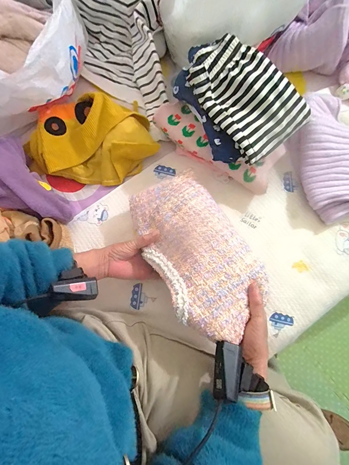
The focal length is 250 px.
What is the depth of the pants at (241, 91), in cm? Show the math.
Edge pixels: (202, 47), (283, 141)
True size ≈ 23.2 cm
Size in pixels = √((283 - 202)² + (141 - 47)²) = 124 px
Distance from the camera = focal length × true size / size in pixels = 250 × 23.2 / 124 = 46.8 cm
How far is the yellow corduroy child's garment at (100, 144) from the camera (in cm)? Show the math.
Edge pixels: (25, 145), (159, 145)
True size ≈ 30.2 cm
Size in pixels = 159 - 25 = 134 px
Distance from the camera = focal length × true size / size in pixels = 250 × 30.2 / 134 = 56.3 cm
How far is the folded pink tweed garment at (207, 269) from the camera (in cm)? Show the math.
Edge pixels: (150, 187), (239, 343)
True size ≈ 30.8 cm
Size in pixels = √((239 - 150)² + (343 - 187)²) = 180 px
Distance from the camera = focal length × true size / size in pixels = 250 × 30.8 / 180 = 42.8 cm
